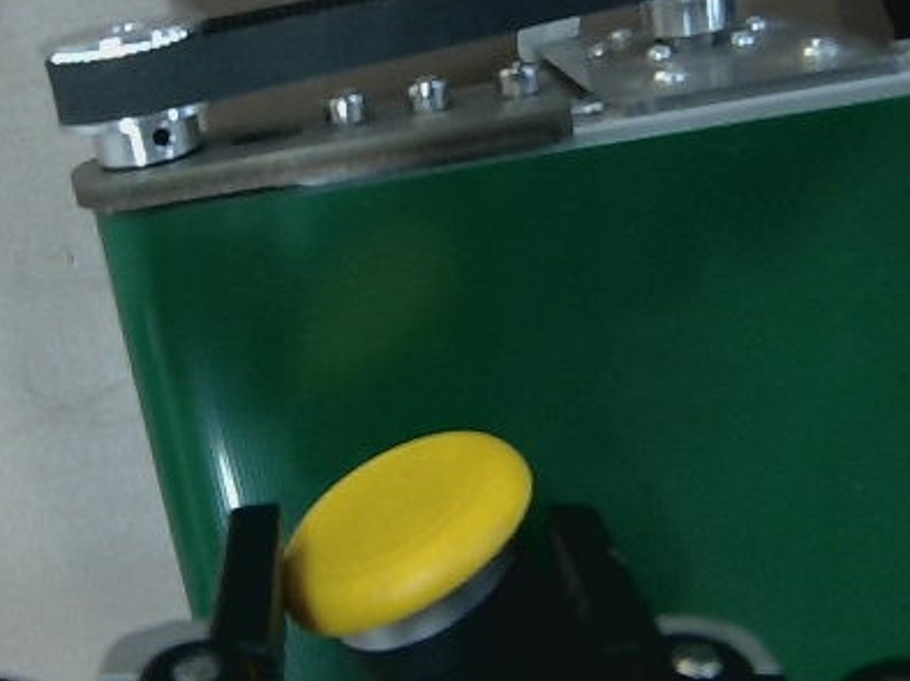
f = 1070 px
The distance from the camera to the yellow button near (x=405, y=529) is 14cm.
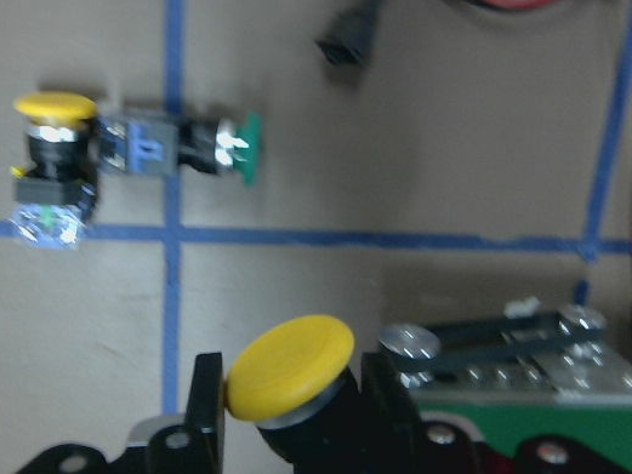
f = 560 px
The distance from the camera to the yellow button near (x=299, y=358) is 14cm.
